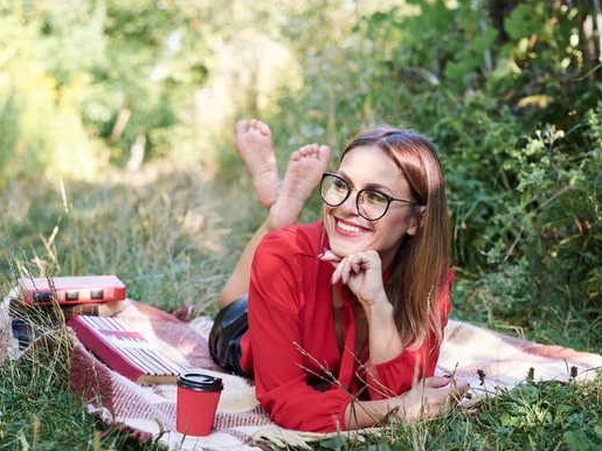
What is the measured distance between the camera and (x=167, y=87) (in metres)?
21.4

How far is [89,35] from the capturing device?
50.6 ft

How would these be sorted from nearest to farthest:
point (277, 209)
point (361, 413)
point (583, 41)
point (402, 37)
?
point (361, 413) < point (277, 209) < point (583, 41) < point (402, 37)

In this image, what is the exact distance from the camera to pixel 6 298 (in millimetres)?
2969

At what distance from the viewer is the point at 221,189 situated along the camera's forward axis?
342 inches

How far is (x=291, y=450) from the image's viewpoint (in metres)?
2.42

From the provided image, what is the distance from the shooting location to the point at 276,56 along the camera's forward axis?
36.3ft

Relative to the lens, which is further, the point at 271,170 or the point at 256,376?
the point at 271,170

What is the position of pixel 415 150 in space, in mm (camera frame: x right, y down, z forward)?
(376, -247, 2564)

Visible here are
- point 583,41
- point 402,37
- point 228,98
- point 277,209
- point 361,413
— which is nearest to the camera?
point 361,413

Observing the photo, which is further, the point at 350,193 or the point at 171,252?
the point at 171,252

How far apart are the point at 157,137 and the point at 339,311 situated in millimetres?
15521

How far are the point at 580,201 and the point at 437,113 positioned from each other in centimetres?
182

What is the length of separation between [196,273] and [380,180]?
7.88 ft

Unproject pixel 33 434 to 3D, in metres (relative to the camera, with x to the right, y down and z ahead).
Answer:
(-0.78, 0.61, 2.28)

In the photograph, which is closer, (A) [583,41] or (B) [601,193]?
(B) [601,193]

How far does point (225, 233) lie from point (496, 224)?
2191 mm

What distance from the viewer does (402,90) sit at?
5.77 metres

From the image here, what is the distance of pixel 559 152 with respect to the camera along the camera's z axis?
14.0ft

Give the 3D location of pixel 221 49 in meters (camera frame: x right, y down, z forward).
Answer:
(-1.33, -2.94, 13.09)

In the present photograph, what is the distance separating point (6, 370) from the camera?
273 centimetres

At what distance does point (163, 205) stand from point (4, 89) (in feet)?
11.6

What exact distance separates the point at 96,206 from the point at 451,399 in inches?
157
